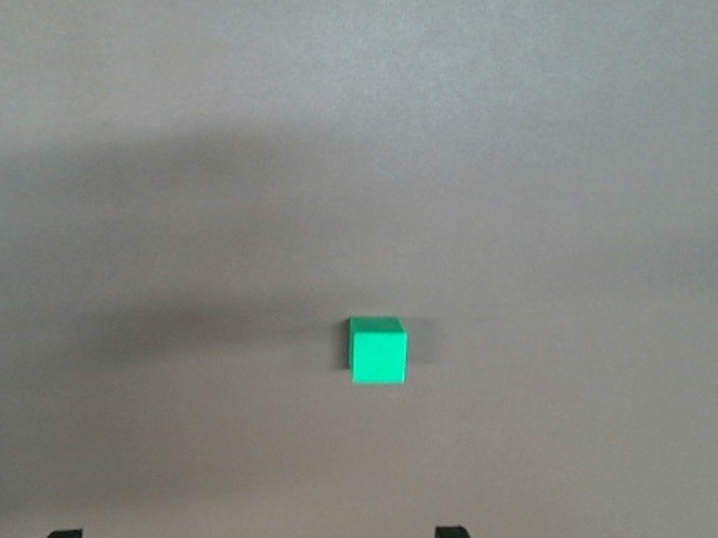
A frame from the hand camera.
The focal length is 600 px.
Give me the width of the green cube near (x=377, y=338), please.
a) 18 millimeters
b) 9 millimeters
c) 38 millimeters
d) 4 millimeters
c

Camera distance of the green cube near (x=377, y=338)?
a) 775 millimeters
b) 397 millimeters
b

